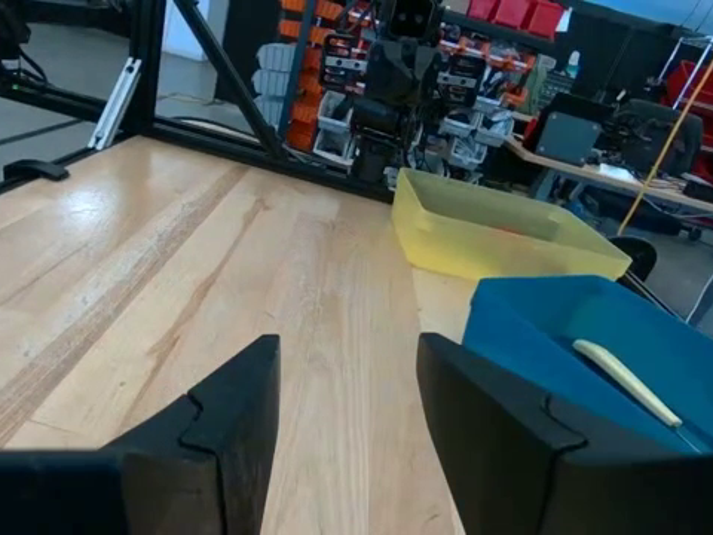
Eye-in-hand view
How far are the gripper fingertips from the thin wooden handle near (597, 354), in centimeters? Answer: About 42.7 centimeters straight-line.
